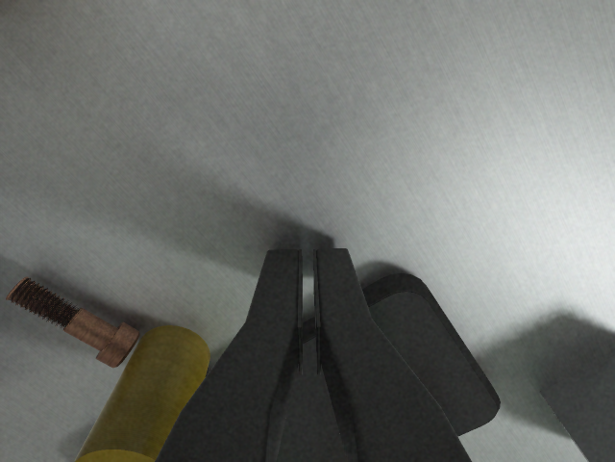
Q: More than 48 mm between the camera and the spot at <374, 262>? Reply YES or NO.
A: YES.
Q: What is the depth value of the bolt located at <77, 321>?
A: About 107 mm.
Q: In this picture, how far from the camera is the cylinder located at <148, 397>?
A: Its depth is about 96 mm.
